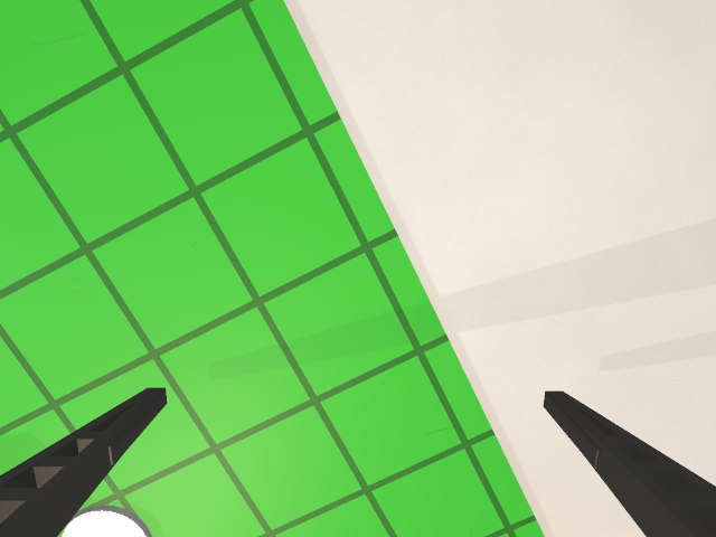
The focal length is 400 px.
Estimate depth: pixel column 488, row 297. Measure in cm. No need to be exact. Answer: 10 cm
How far forward is pixel column 552, row 382, measured from the fingertips along where the gripper points, in cm? No need to be exact. Answer: 1 cm
Lining up with pixel column 488, row 297 — what's the left/right and up/down move for the gripper, in cm? No need to be exact. Answer: right: 3 cm, up: 2 cm
Quick one: lateral offset from the jaws to pixel column 686, row 272, in cm? No need to be exact. Answer: right: 8 cm
Do we move right or left to line up with pixel column 552, row 382? Answer: right
Along the tool's up/down axis, how far is pixel column 686, row 272 from the gripper's pointing line, in cm? No need to be exact. Answer: up: 3 cm
